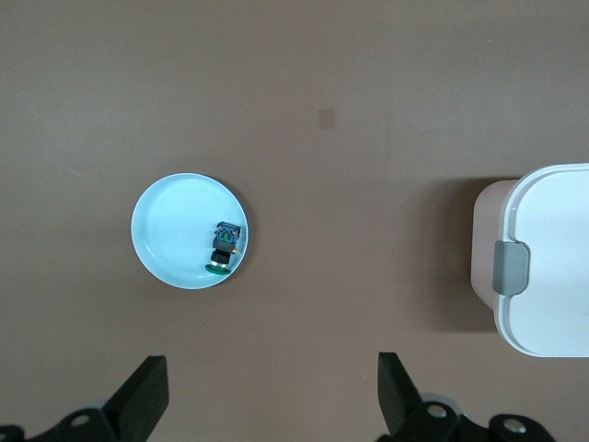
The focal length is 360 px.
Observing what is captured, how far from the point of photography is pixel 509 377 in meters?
0.601

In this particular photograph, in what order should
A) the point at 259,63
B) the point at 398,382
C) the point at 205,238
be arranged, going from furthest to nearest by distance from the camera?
the point at 205,238 → the point at 259,63 → the point at 398,382

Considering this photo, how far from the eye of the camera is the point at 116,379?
617mm

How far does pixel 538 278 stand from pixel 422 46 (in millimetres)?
357

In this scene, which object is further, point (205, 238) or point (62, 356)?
point (62, 356)

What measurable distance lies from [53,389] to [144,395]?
660 millimetres

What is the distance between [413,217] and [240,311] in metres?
0.320

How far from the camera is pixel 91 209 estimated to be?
571 mm

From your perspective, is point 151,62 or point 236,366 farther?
point 236,366

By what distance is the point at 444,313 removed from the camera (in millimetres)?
586

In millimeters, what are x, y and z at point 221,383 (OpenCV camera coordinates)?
(-132, 274, 614)

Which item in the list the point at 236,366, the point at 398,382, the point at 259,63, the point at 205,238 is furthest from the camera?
the point at 236,366

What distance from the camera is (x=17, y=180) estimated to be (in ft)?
1.856

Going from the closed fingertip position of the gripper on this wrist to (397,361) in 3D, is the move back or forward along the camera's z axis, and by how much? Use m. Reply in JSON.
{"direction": "back", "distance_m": 0.026}

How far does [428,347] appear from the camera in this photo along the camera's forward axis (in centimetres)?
59.6

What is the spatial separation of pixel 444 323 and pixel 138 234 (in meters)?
0.516

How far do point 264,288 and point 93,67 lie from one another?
43.0 centimetres

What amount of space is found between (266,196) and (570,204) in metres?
0.394

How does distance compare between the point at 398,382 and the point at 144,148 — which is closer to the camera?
the point at 398,382

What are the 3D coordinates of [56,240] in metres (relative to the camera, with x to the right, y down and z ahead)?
(-0.395, 0.026, 0.580)

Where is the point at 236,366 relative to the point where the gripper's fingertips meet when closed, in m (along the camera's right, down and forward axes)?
(-0.093, 0.179, 0.444)

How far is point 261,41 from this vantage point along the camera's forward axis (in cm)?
52.5

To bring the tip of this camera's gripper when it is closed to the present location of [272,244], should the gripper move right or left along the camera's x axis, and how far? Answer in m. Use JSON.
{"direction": "left", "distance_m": 0.029}

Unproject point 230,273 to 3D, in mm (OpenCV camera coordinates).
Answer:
(-104, 76, 558)

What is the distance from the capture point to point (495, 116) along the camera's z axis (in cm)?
53.5

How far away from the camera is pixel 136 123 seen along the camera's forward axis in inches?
21.55

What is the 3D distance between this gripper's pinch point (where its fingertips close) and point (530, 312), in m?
0.394
